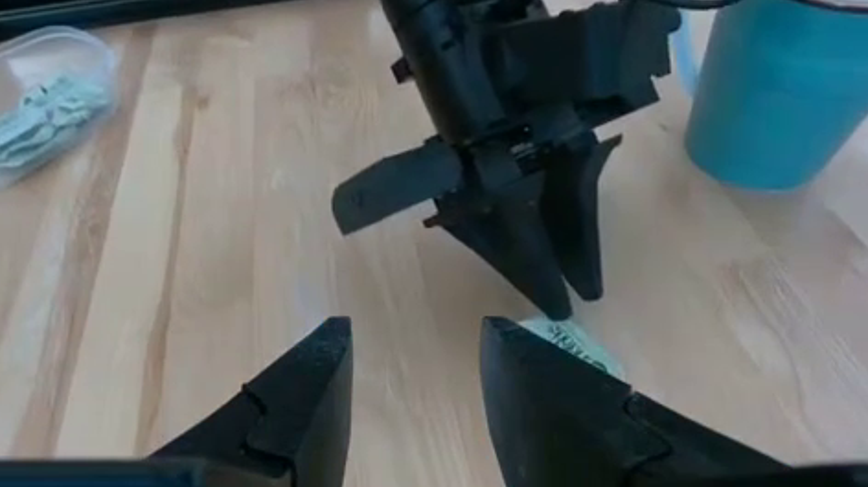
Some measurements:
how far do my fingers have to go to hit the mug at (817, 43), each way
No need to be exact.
20 centimetres to the right; 4 centimetres up; 19 centimetres forward
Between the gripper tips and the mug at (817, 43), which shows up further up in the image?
the mug at (817, 43)
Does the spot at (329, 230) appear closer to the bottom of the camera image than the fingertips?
no
